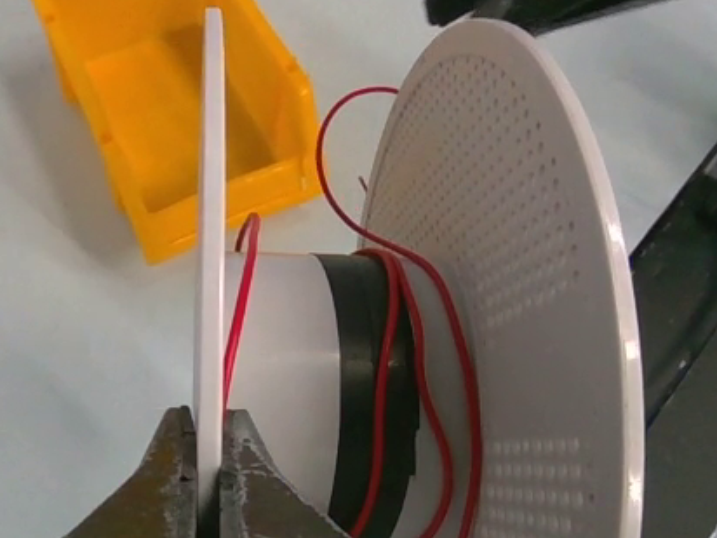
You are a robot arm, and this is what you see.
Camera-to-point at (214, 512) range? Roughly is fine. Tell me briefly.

Approximately 9 centimeters.

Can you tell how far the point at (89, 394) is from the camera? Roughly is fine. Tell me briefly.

41 centimeters or so.

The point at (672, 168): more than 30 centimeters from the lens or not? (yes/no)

yes

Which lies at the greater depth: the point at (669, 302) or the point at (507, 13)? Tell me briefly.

The point at (669, 302) is the farther one.

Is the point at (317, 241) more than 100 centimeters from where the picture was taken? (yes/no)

no

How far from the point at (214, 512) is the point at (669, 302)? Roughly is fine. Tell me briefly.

I'd say 46 centimeters.

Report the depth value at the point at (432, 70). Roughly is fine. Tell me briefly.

The depth is 20 centimeters.

